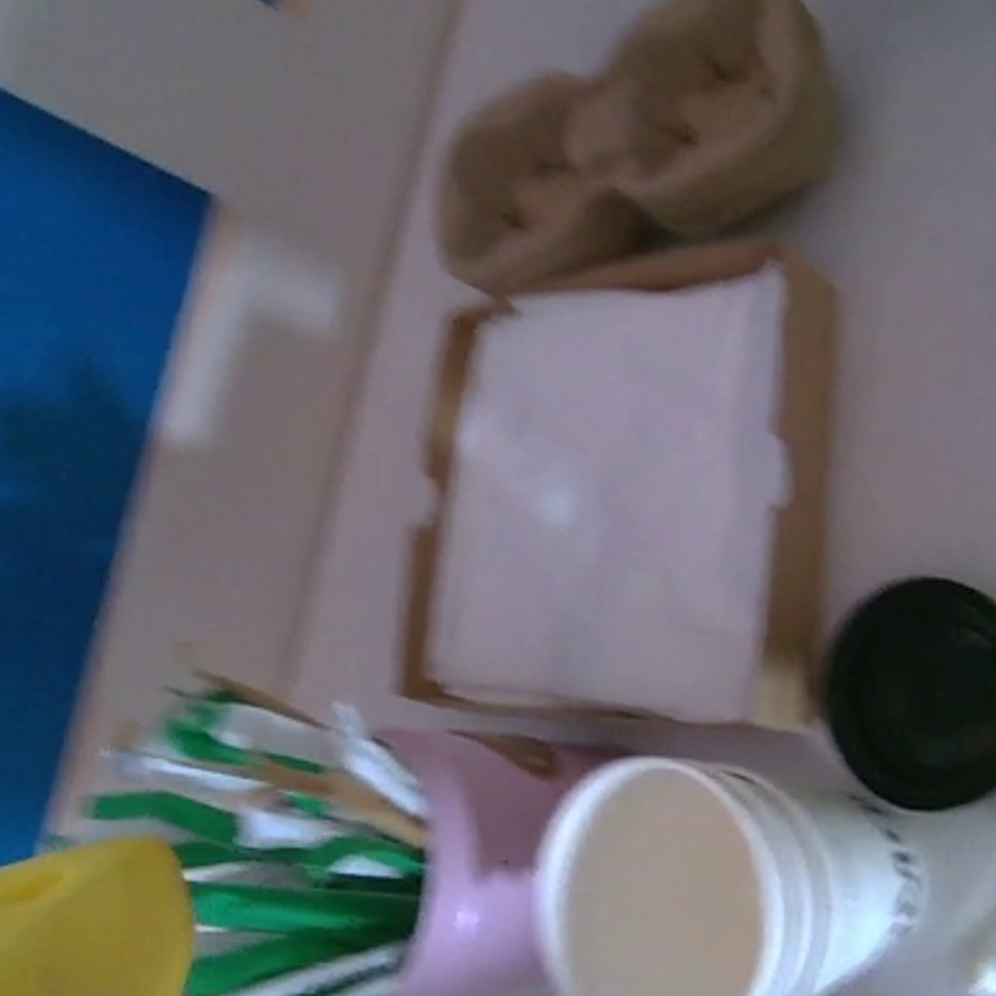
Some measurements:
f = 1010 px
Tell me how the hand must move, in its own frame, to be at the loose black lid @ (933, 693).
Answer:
Right by 11.3 cm / down by 16.8 cm / forward by 26.3 cm
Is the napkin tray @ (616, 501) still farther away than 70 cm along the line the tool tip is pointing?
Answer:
No
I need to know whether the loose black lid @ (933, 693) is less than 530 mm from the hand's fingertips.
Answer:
Yes
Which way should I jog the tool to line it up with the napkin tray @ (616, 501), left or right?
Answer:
Left
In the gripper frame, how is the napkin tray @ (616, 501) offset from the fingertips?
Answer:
Left by 1.7 cm / down by 13.7 cm / forward by 37.7 cm
